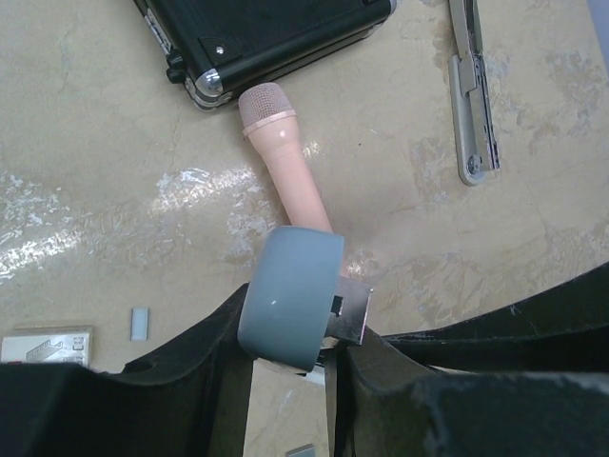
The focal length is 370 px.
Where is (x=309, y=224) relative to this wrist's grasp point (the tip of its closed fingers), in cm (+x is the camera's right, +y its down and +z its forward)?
(0.7, -3.1, 18.6)

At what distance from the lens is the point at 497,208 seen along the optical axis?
1.505 ft

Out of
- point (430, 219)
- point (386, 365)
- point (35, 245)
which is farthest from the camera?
point (430, 219)

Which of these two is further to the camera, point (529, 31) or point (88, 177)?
point (529, 31)

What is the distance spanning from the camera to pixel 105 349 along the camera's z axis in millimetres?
298

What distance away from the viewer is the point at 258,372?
344 millimetres

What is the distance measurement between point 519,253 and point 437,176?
0.520 ft

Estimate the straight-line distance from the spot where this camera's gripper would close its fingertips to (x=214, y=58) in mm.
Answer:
207

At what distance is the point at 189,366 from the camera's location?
0.228 ft

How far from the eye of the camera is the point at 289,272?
0.09 meters

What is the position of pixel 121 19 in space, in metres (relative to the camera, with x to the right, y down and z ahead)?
(-0.159, -0.178, 0.308)

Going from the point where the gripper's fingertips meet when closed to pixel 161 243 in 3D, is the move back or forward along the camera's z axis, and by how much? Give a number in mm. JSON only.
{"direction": "forward", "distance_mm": 167}

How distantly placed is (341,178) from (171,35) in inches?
7.66

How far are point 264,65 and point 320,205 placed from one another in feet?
0.41

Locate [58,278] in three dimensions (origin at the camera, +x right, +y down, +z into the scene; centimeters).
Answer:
(-19.7, 3.7, 28.7)

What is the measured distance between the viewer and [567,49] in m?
0.51

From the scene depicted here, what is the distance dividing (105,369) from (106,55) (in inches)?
10.12

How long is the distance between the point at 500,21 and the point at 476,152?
0.609 feet

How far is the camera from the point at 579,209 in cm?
51.6

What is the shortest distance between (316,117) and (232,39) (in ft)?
0.38

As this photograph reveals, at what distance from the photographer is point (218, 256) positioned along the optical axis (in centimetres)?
33.3

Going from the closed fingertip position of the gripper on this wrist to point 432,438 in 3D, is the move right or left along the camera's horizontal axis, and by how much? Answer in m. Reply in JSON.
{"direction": "right", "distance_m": 0.018}

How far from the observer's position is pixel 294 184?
327 millimetres

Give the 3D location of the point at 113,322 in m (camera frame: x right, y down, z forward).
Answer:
(-0.161, 0.074, 0.301)

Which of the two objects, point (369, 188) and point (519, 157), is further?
point (519, 157)

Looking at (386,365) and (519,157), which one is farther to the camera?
(519,157)

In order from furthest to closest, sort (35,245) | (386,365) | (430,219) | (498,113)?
(498,113)
(430,219)
(35,245)
(386,365)
